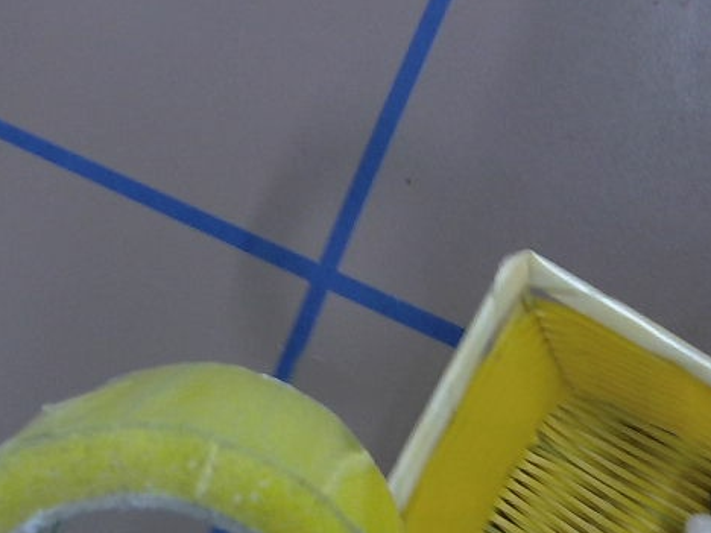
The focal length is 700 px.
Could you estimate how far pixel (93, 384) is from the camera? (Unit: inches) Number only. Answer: 14.4
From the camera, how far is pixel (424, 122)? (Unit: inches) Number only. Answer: 13.2
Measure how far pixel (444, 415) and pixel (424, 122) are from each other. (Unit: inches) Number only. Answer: 5.7
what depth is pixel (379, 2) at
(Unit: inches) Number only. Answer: 13.6
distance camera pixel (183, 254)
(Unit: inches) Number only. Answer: 14.1
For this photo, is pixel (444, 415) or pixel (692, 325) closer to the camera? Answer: pixel (444, 415)
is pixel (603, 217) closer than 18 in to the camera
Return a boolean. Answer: True
